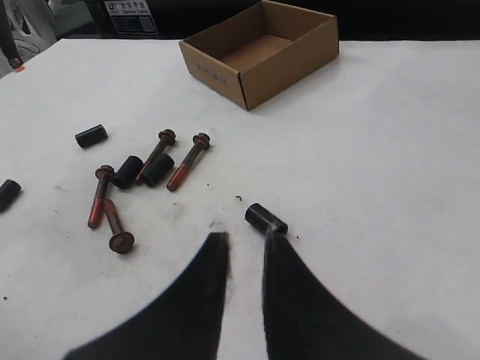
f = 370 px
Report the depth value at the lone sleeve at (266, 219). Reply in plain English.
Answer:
The lone sleeve at (266, 219) appears at a camera distance of 11 inches.
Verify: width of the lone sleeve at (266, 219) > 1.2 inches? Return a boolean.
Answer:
False
